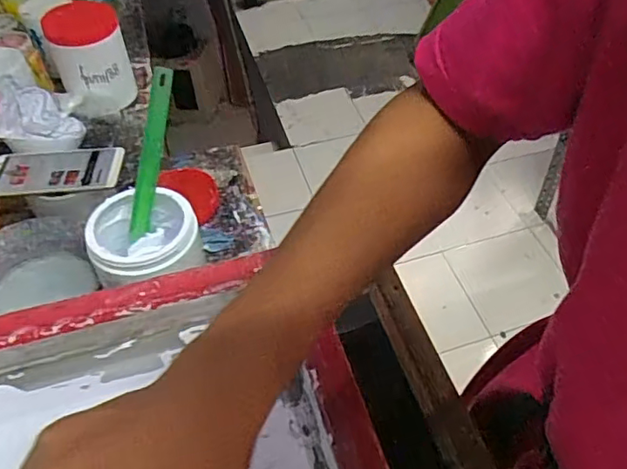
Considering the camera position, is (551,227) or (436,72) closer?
(436,72)

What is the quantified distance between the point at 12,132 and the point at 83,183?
173 mm

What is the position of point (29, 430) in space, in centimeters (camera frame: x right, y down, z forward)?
(-18.9, 12.9, 39.3)

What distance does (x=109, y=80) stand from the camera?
83.2cm

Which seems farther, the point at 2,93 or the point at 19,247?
the point at 2,93

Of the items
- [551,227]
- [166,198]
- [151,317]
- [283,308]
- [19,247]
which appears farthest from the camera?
[551,227]

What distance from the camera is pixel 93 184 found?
27.09 inches

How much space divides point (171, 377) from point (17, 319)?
195 mm

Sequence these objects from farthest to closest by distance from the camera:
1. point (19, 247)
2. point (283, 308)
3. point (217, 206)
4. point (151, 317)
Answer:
1. point (217, 206)
2. point (19, 247)
3. point (151, 317)
4. point (283, 308)

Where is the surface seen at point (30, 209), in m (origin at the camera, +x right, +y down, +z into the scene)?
(-0.347, -0.032, 0.705)

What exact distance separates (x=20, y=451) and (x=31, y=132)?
511 millimetres

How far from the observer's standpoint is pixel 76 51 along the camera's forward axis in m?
0.775

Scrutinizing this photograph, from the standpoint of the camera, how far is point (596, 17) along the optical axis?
0.225 meters

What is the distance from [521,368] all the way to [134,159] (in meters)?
0.604

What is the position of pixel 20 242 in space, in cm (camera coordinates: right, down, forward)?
(-32.6, 0.8, 64.2)

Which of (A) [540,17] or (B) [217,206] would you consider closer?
(A) [540,17]

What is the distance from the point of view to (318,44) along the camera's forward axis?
7.723 ft

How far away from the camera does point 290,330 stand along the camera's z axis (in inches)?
11.62

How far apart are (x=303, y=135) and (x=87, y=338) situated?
1.661 meters

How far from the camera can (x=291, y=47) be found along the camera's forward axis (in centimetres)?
244.8

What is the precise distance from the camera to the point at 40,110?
0.772 meters

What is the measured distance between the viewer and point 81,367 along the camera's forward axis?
0.424 metres

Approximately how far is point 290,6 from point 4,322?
2501mm
